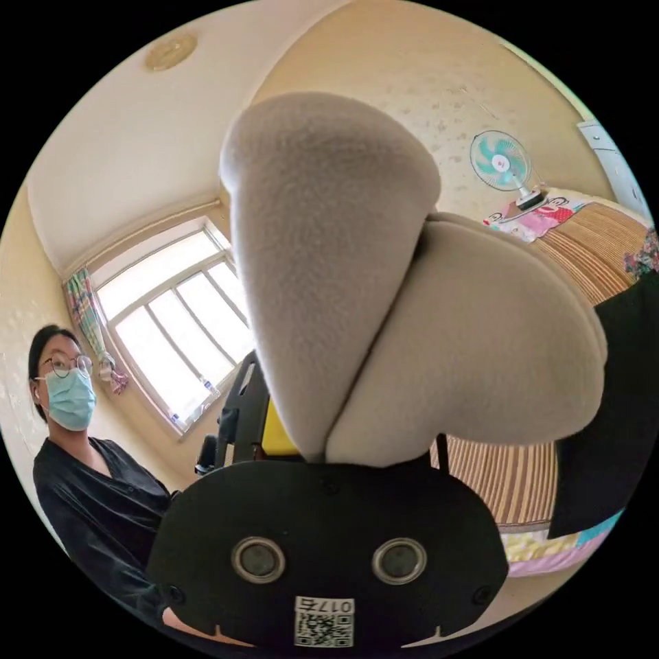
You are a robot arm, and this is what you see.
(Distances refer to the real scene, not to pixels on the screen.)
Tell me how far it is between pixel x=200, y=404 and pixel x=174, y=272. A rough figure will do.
1.7 m

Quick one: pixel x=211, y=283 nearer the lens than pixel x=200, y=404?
Nope

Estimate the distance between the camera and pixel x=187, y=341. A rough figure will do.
1.8 m

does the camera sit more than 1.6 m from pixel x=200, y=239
Yep

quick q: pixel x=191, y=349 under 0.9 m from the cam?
Nope

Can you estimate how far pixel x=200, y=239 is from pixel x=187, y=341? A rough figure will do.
1.6 m

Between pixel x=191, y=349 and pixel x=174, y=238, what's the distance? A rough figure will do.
1.7 m

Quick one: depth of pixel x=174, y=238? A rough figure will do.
2.0 m

